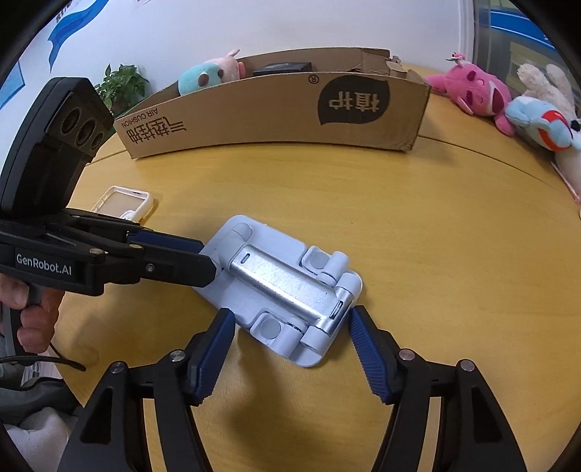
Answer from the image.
Query: Next: the long brown cardboard box near x=276, y=113 or the round yellow wooden table near x=418, y=225, which is closer to the camera?
Result: The round yellow wooden table.
Query: Point x=353, y=105 — depth? Roughly is fine.
Result: 17 centimeters.
Query: Measure the round yellow wooden table near x=418, y=225 to the long brown cardboard box near x=276, y=113, straight line. Roughly is fine.
Result: 17 centimeters.
Query: Work out how far point x=411, y=187 is from the camera's viewpoint. Roughly is fine.
Result: 17 centimeters.
Query: Is the camera closer to point x=218, y=171 than to point x=170, y=328?
Result: No.
Query: Is point x=273, y=324 or is point x=227, y=144 the farther one from the camera?
Result: Point x=227, y=144.
Query: Please estimate how far point x=227, y=144 lies from point x=353, y=105. Roughly is fine.
Result: 16 centimeters.
Query: distance from camera to point x=150, y=346? Roughly is fine.
Result: 13 centimeters.
